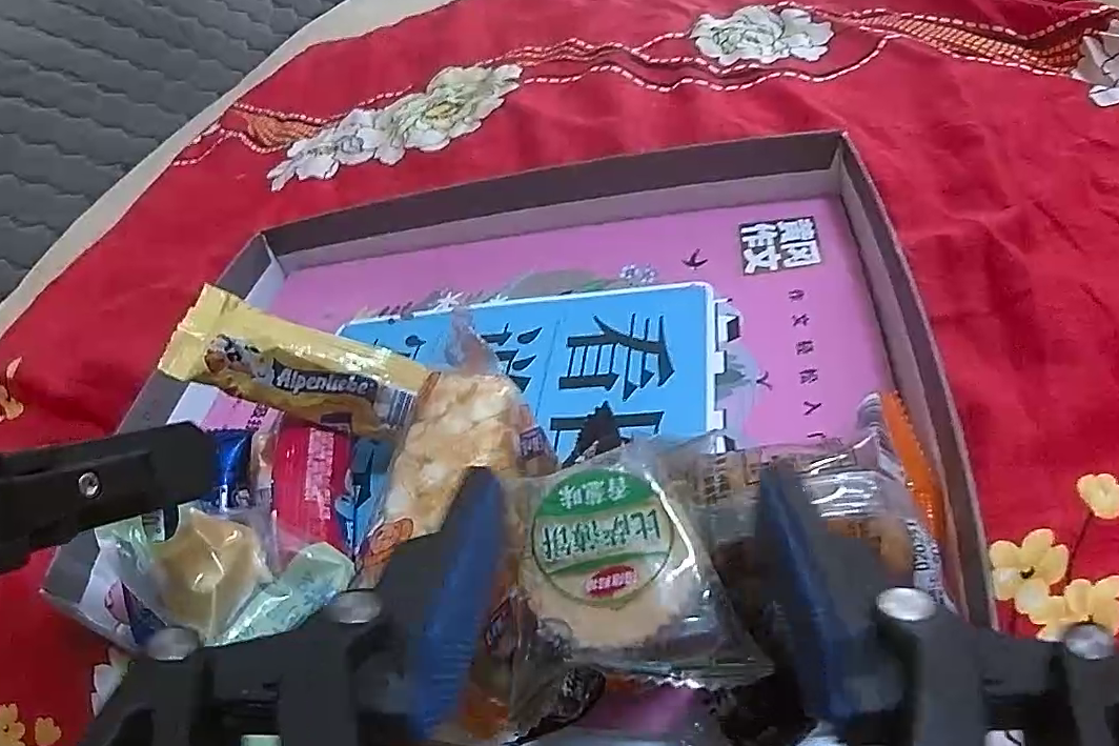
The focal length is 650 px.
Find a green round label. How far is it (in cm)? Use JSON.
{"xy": [604, 535], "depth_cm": 11.3}
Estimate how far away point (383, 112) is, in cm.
45.2
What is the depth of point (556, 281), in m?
0.262
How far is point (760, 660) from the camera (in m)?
0.103
